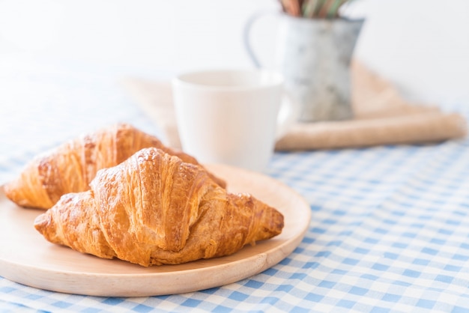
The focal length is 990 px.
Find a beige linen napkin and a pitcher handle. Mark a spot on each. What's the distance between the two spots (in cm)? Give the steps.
Beige linen napkin: at (357, 131), depth ≈ 97.3 cm
Pitcher handle: at (248, 34), depth ≈ 104.3 cm
Offset across the image ≈ 14.8 cm
Depth offset = 104.3 − 97.3 = 7.0 cm
Total distance = √(offset across the image² + depth offset²) = √(14.8² + 7.0²) = 16.4 cm
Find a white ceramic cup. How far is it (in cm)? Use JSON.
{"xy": [232, 116], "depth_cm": 85.8}
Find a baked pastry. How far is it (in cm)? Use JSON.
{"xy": [158, 215], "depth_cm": 68.0}
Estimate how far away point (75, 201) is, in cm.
70.4
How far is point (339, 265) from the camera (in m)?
0.721
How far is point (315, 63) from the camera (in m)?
1.007
